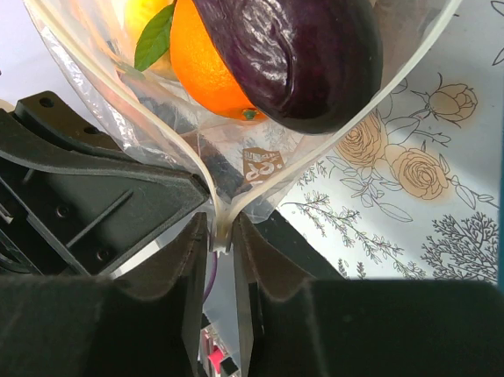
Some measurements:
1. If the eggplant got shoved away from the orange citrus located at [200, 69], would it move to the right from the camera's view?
yes
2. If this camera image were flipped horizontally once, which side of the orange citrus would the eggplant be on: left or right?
left
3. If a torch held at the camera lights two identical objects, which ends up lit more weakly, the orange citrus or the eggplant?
the orange citrus
